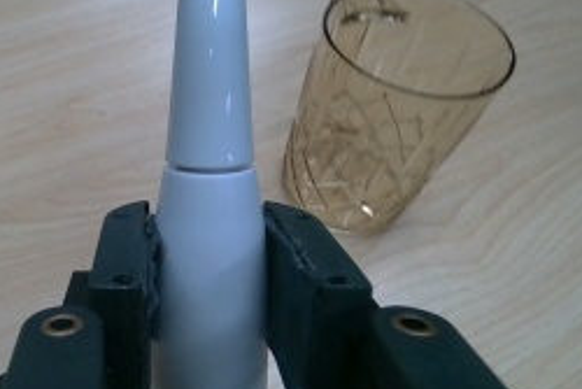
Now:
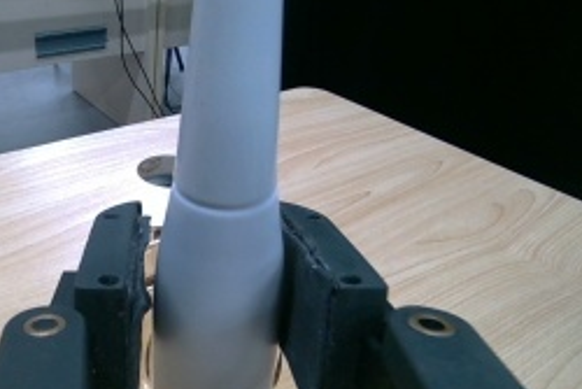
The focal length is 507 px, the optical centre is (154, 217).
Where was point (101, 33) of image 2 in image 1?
out of view
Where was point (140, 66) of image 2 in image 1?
out of view
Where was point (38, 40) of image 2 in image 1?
out of view
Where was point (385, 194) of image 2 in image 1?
out of view
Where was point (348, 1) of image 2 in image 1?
out of view
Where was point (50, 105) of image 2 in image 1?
out of view
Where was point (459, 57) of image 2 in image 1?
out of view
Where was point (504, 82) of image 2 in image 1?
out of view
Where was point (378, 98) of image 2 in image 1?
out of view
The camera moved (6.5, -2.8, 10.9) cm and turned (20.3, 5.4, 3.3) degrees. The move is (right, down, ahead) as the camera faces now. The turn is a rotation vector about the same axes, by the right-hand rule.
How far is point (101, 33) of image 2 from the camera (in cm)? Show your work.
In image 1: out of view, so can't triangulate
Depth by eye: about 140.5 cm
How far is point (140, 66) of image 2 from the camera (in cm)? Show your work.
In image 1: out of view, so can't triangulate
Depth by eye: about 153.1 cm
